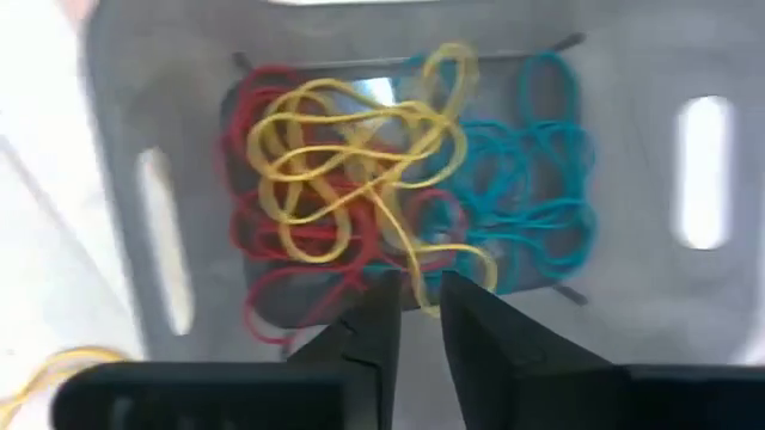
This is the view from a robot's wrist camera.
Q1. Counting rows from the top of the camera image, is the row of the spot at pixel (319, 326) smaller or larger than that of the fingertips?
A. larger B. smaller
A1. A

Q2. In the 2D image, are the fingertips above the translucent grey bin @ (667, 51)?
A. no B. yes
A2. A

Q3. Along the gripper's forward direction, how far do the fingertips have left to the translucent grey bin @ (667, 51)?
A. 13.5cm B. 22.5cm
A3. A

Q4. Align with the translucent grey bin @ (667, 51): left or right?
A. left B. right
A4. B

